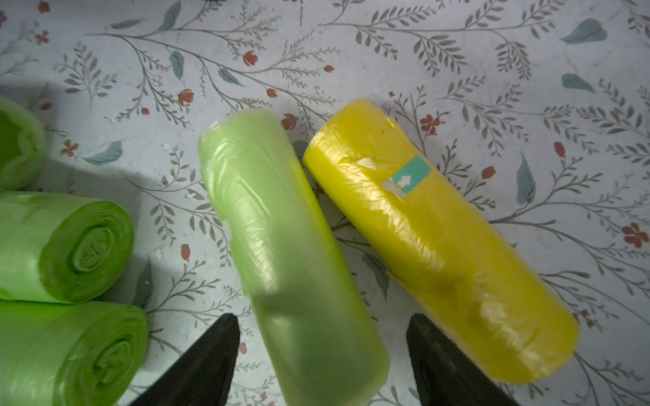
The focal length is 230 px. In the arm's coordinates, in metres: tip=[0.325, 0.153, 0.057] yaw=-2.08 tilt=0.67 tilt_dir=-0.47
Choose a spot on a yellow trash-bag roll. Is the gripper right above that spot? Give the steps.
Yellow trash-bag roll: at (450, 258)
Where the gripper would land: (323, 328)
Offset right in the image ≈ 0.055 m
Offset up in the image ≈ 0.027 m
Image right, in the arm's axes = (cos(yaw), sin(yaw)) = (cos(-2.08), sin(-2.08)) = (-0.487, -0.873)
Image up, in the arm's axes = (-sin(yaw), cos(yaw)) = (0.873, -0.487)
Move = offset right · image right + offset up · image up = 0.055 · (-0.487, -0.873) + 0.027 · (0.873, -0.487) = (-0.003, -0.061) m
New position = tip + move = (0.325, 0.153) + (-0.003, -0.061) = (0.322, 0.092) m
Distance to move = √((-0.003)² + (-0.061)²) = 0.061 m
Lined up (within 0.02 m)? 0.061 ≥ 0.02, so no
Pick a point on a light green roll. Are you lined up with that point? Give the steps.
Light green roll: at (73, 351)
Where the gripper would land: (323, 328)
Offset right in the image ≈ -0.109 m
Offset up in the image ≈ -0.010 m
Image right, in the arm's axes = (cos(yaw), sin(yaw)) = (cos(-2.08), sin(-2.08)) = (-0.487, -0.873)
Image up, in the arm's axes = (-sin(yaw), cos(yaw)) = (0.873, -0.487)
Move = offset right · image right + offset up · image up = -0.109 · (-0.487, -0.873) + (-0.010) · (0.873, -0.487) = (0.044, 0.100) m
New position = tip + move = (0.325, 0.153) + (0.044, 0.100) = (0.369, 0.253) m
Distance to move = √(0.044² + 0.100²) = 0.109 m
Lined up (within 0.02 m)? 0.109 ≥ 0.02, so no
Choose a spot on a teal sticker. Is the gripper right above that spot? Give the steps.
Teal sticker: at (407, 178)
Where the gripper would land: (323, 328)
Offset right in the image ≈ 0.038 m
Offset up in the image ≈ 0.060 m
Image right, in the arm's axes = (cos(yaw), sin(yaw)) = (cos(-2.08), sin(-2.08)) = (-0.487, -0.873)
Image up, in the arm's axes = (-sin(yaw), cos(yaw)) = (0.873, -0.487)
Move = offset right · image right + offset up · image up = 0.038 · (-0.487, -0.873) + 0.060 · (0.873, -0.487) = (0.034, -0.062) m
New position = tip + move = (0.325, 0.153) + (0.034, -0.062) = (0.359, 0.091) m
Distance to move = √(0.034² + (-0.062)²) = 0.071 m
Lined up (within 0.02 m)? 0.071 ≥ 0.02, so no
